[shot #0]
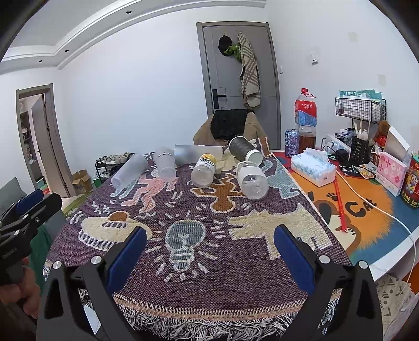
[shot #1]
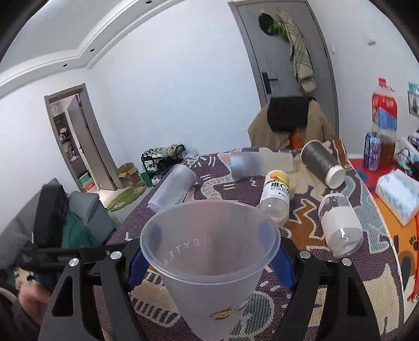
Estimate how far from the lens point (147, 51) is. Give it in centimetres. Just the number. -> 147
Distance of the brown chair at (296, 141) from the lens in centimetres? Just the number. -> 87
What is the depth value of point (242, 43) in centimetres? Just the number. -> 120
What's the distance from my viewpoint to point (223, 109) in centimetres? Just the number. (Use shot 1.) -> 168
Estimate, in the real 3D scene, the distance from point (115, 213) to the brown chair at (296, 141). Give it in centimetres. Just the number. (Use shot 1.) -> 232
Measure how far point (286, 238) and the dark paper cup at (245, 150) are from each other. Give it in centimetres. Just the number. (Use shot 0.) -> 48
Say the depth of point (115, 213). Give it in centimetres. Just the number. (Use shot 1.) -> 200
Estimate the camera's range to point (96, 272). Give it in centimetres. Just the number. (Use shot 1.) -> 6
